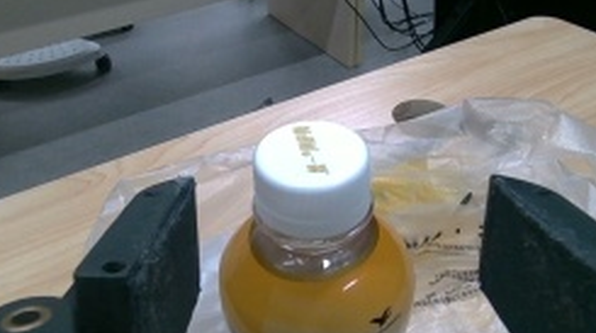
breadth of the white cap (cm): 3
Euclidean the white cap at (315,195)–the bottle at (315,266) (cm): 2
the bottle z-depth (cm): 14
